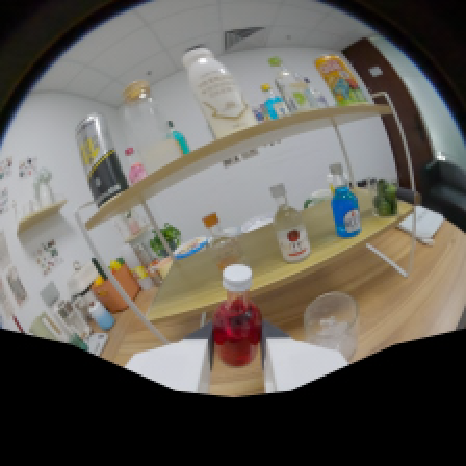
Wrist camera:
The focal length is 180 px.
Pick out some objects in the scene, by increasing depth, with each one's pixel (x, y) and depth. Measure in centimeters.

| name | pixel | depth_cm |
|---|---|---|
| white bottle | [217, 92] | 14.7 |
| clear glass liquor bottle | [292, 90] | 14.8 |
| black beverage can | [105, 173] | 17.5 |
| clear drinking glass | [331, 321] | 19.7 |
| blue bottle | [346, 211] | 19.8 |
| clear glass liquor bottle | [292, 236] | 20.7 |
| clear glass liquor bottle | [225, 250] | 21.2 |
| blue bottle | [275, 107] | 24.0 |
| blue bottle | [179, 138] | 26.9 |
| orange container | [107, 294] | 57.3 |
| white bottle | [136, 267] | 67.9 |
| green potted plant | [171, 236] | 140.0 |

